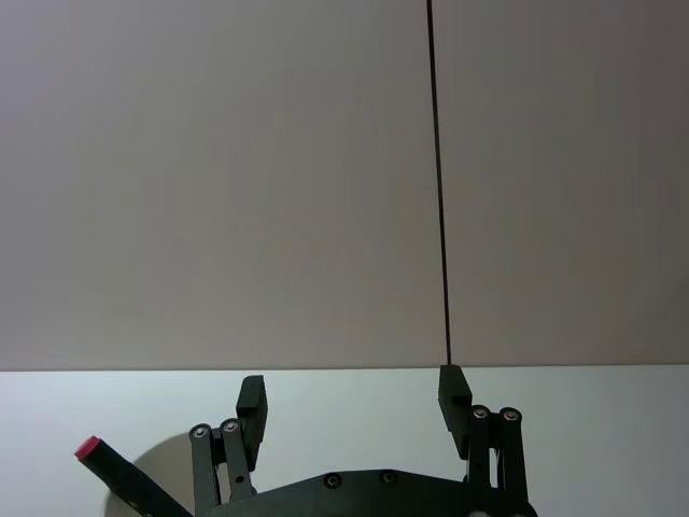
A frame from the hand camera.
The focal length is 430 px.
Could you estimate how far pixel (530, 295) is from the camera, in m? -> In camera coordinates, pixel (530, 295) has a depth of 0.448 metres.
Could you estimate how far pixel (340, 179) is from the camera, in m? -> In camera coordinates, pixel (340, 179) has a depth of 0.433 metres.
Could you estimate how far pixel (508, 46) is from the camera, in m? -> In camera coordinates, pixel (508, 46) has a depth of 0.360 metres.
